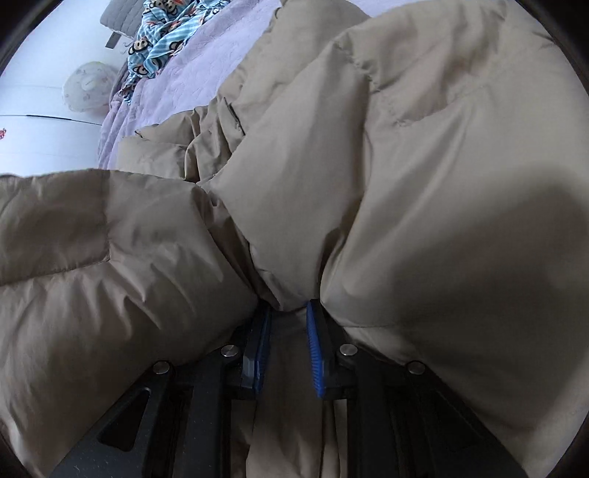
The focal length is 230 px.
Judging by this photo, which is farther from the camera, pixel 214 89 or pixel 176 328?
pixel 214 89

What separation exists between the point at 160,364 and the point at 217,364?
0.071 ft

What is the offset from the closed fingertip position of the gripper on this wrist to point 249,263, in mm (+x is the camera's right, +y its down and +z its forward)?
(-19, -31, -20)

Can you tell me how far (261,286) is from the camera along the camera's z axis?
11.1cm

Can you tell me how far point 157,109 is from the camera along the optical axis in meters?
0.313

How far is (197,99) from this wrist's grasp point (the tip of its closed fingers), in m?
0.278

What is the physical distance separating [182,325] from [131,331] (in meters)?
0.021

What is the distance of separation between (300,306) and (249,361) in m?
0.047

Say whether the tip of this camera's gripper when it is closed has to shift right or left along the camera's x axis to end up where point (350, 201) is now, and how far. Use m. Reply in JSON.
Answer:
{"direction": "right", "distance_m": 0.023}

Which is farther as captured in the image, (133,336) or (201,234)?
(201,234)

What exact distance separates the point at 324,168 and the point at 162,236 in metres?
0.074

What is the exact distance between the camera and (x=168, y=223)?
92mm

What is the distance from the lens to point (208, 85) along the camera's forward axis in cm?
21.8

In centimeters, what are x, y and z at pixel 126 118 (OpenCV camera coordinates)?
(-47.0, -39.2, 45.2)

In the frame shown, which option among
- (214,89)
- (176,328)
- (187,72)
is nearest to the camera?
(176,328)

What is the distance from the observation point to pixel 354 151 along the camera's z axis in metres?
0.082

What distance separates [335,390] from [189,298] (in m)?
0.063

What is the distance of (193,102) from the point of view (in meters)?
0.232

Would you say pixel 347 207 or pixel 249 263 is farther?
pixel 249 263

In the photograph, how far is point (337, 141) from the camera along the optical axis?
82 millimetres

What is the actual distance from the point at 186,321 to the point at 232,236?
0.046m

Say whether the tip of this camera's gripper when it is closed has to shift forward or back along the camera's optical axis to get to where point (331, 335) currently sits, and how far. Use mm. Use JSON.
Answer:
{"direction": "back", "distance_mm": 41}

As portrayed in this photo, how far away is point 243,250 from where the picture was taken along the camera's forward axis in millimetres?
108

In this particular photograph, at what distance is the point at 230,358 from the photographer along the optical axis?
72mm

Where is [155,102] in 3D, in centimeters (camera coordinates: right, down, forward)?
(-26.1, -29.6, 31.8)

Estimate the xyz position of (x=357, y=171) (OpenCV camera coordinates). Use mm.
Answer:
(28, -32, 83)

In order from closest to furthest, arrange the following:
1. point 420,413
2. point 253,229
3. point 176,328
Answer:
point 420,413 → point 176,328 → point 253,229
